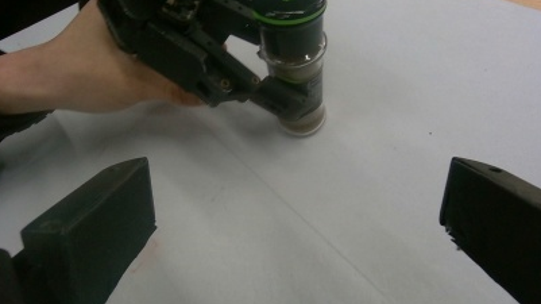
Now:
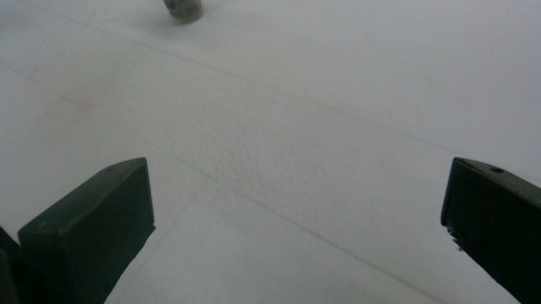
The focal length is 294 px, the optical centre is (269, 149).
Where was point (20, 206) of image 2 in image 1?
out of view
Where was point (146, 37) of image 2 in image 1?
[242, 145]
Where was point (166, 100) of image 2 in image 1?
[257, 285]
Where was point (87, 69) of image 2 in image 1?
[160, 177]
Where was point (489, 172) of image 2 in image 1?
on the gripper
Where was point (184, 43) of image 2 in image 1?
[292, 177]
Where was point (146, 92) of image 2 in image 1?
[230, 255]
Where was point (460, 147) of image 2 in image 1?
out of view
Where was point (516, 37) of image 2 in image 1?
out of view
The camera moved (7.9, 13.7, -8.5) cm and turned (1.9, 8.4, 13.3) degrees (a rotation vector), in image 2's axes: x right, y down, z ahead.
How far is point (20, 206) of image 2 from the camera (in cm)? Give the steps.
Same point in image 1: out of view, so can't triangulate
Depth by eye: about 22.5 cm
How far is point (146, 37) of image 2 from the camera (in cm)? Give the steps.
Same point in image 1: (242, 145)
Lens distortion: small
Without the rotation = (242, 145) rotated by (-1.9, -8.4, -13.3) degrees = (199, 166)
Disparity in y = 166 - 37 = 129 px
Pixels from centre = 166 - 149 = 17 px
Depth = (focal length * move down - pixels from centre * move ahead) / disparity = (294 * 13.7 - 17 * (-8.5)) / 129 = (4027.8 - (-144.5)) / 129 = 4172.3 / 129 = 32.3 cm
